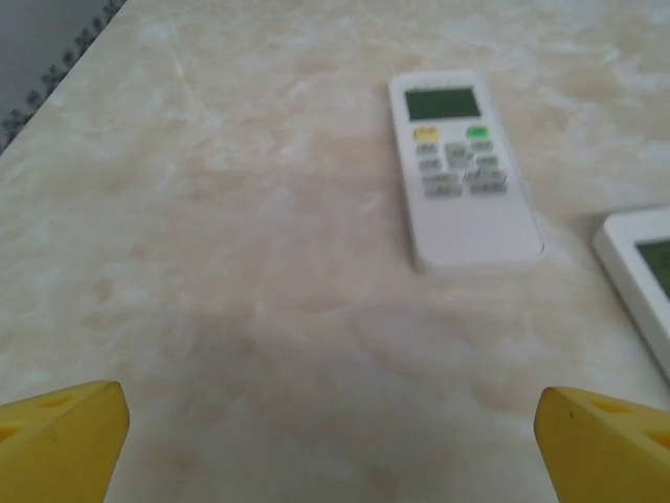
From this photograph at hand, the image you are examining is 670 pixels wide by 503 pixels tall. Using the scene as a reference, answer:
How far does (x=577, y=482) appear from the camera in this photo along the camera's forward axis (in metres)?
0.080

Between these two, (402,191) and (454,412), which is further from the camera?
(402,191)

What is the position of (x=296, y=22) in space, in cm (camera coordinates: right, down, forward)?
(-2.4, -17.7, 31.2)

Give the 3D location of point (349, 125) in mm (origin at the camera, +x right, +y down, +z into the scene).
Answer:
(12, -77, 243)

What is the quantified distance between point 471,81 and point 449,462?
0.198m

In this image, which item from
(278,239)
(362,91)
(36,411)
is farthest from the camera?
(362,91)

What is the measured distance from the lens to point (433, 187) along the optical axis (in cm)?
19.2

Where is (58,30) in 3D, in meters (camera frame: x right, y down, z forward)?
(-0.239, -0.199, 0.361)

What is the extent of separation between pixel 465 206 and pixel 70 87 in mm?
280

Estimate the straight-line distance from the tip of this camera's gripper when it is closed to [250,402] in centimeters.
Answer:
7.6

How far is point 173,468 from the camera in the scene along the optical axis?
148 millimetres

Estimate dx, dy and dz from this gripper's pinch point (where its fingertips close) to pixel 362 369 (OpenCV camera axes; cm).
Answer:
(1.3, 1.1, 7.0)

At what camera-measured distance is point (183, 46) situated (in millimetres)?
305

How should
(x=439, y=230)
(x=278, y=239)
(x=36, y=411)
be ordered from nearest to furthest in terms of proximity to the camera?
(x=36, y=411) → (x=439, y=230) → (x=278, y=239)

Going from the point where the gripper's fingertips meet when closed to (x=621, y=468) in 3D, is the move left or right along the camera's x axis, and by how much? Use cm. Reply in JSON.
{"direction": "right", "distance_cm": 4.9}

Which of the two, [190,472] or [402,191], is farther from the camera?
[402,191]

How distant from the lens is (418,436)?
0.148m

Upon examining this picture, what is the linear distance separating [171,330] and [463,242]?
0.132m

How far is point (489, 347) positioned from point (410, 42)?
22.2 centimetres

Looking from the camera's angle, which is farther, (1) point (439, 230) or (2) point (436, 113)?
(2) point (436, 113)

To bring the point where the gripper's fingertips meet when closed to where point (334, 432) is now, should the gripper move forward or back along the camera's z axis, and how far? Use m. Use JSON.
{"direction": "forward", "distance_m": 0.058}

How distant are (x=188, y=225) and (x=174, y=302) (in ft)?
0.142

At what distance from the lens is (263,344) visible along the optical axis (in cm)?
17.2

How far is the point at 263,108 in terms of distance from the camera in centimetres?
25.7

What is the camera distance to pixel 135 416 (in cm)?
15.9

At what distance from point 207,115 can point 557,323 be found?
0.735ft

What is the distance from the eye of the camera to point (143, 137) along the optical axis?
0.250m
